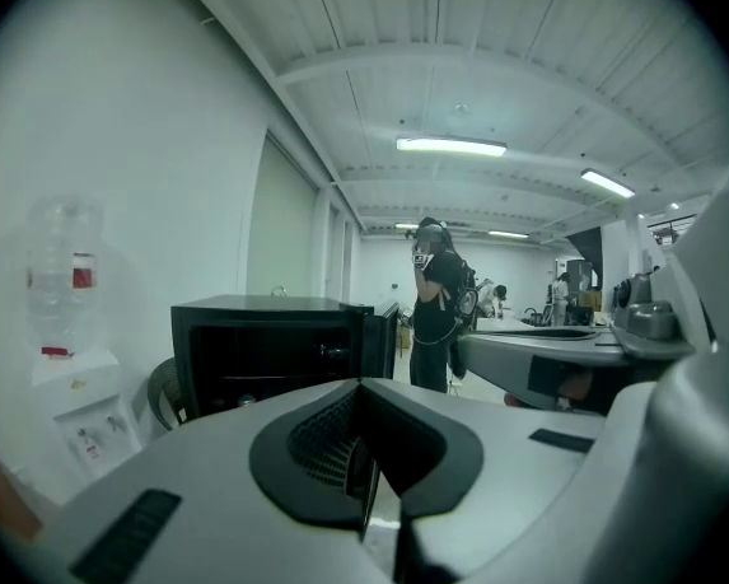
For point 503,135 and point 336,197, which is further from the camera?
point 336,197

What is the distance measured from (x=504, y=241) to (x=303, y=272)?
5.080 meters

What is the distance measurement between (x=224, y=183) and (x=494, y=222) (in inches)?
198.47

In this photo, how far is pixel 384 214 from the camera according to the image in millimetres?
4319

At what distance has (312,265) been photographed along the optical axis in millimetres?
2906

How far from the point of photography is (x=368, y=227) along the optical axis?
4933 mm

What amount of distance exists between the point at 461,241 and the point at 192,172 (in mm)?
5305

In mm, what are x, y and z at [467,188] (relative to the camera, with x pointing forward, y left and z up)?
(3075, -1919, 1886)

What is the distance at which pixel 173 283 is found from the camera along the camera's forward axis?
0.746 metres

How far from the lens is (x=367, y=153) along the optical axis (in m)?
2.402

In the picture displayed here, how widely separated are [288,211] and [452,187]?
2.901 m

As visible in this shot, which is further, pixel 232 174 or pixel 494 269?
pixel 494 269

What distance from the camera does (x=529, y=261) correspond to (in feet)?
14.163

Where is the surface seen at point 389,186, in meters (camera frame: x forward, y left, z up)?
(3.297, -0.490, 1.965)

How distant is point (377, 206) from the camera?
4312 millimetres

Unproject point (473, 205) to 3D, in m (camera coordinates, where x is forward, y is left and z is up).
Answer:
(3.720, -2.421, 1.885)

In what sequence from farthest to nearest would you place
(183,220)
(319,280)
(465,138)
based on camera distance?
(319,280), (465,138), (183,220)

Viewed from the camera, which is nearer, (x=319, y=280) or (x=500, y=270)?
(x=319, y=280)

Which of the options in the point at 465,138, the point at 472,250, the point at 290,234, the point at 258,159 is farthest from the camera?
the point at 472,250

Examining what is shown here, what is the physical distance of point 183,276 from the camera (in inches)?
31.81

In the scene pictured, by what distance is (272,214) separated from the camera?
1794mm

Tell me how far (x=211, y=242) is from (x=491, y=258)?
18.366 feet

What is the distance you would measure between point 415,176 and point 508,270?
3.639 meters
